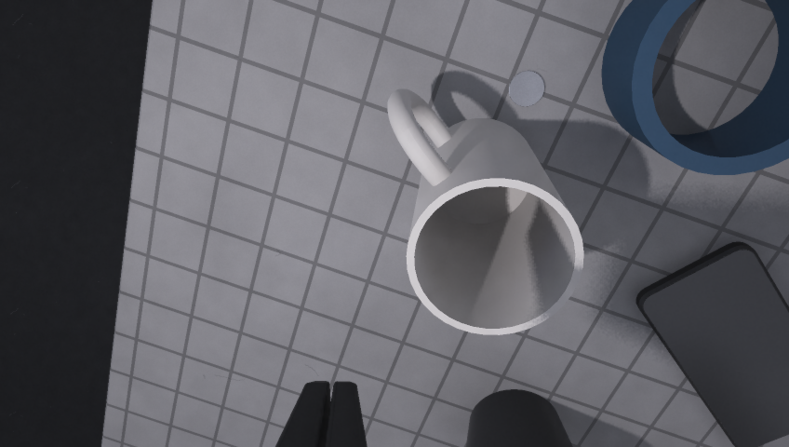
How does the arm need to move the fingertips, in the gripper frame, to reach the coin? Go 0.086 m right, 0.039 m up and 0.184 m forward.
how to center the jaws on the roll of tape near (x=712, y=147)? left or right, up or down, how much 0.169 m right and 0.017 m up to line up with the roll of tape.
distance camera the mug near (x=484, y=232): Somewhere near 0.285 m.
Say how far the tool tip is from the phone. Close to 0.290 m.
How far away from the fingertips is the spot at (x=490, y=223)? 0.197 m away.
